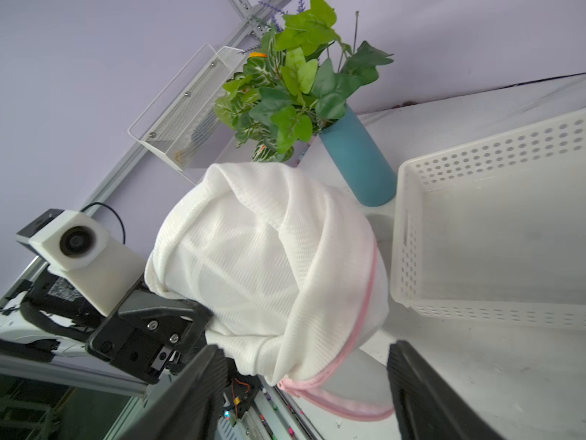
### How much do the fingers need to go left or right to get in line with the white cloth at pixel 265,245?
left: 2.4 centimeters

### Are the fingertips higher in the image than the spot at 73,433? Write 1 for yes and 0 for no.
1

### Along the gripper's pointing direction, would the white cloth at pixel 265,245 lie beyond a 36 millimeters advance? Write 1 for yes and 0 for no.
1

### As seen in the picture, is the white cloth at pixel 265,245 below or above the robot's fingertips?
above

